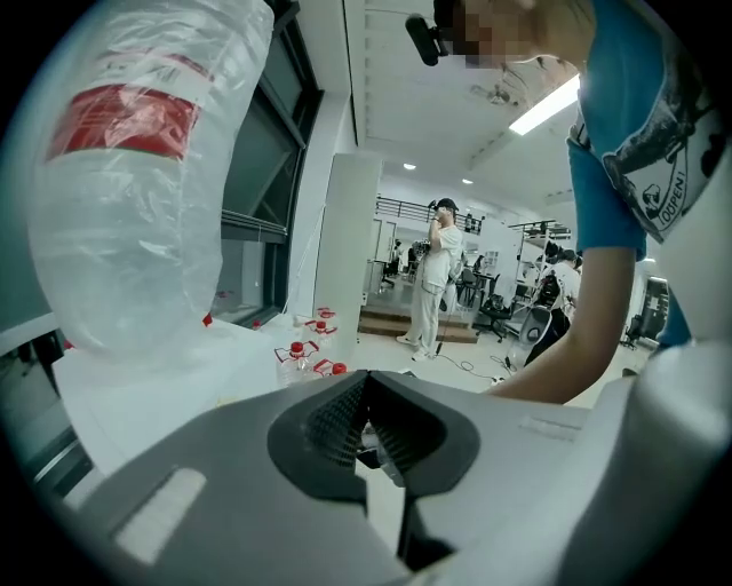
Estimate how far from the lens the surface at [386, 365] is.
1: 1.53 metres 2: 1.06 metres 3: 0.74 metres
1
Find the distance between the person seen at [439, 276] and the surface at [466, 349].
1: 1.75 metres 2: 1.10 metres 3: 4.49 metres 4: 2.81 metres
2
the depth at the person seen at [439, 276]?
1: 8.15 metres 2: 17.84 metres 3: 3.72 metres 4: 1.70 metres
4
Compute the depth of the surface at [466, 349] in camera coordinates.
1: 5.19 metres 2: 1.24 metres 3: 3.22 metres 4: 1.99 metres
4
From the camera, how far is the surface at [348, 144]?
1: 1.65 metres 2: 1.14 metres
1
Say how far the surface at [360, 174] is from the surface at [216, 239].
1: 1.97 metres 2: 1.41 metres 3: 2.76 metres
2
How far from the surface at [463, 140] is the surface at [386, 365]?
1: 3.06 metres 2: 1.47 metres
1
